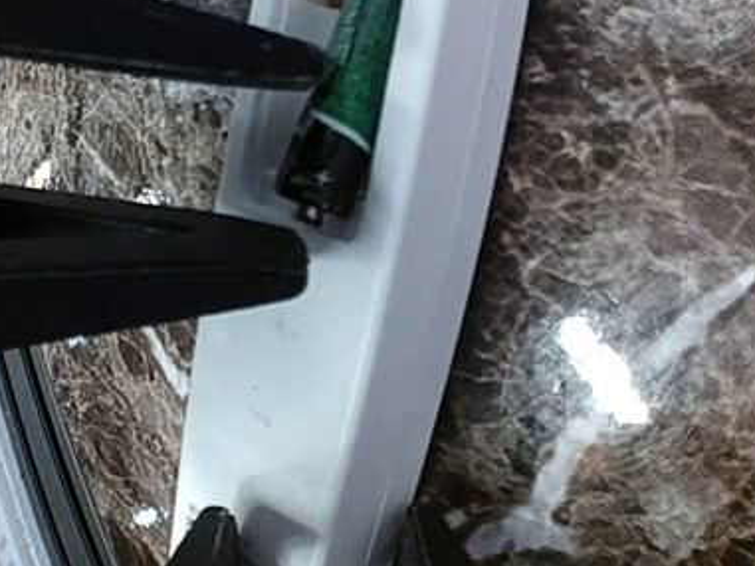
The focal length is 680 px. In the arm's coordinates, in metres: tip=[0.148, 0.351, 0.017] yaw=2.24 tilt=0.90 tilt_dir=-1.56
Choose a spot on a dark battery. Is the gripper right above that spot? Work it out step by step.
Dark battery: at (323, 175)
Going straight down, the gripper lands at: (322, 535)
Offset right in the image ≈ 0.012 m
Offset up in the image ≈ 0.053 m
Image right, in the arm's axes = (cos(yaw), sin(yaw)) = (cos(2.24), sin(2.24)) = (-0.620, 0.784)
Image up, in the arm's axes = (-sin(yaw), cos(yaw)) = (-0.784, -0.620)
Move = offset right × image right + offset up × image up = 0.012 × (-0.620, 0.784) + 0.053 × (-0.784, -0.620) = (-0.049, -0.023) m
Target = tip + move = (0.148, 0.351) + (-0.049, -0.023) = (0.099, 0.328) m
Distance to move = √((-0.049)² + (-0.023)²) = 0.054 m
Lined up (within 0.02 m)? 0.054 ≥ 0.02, so no
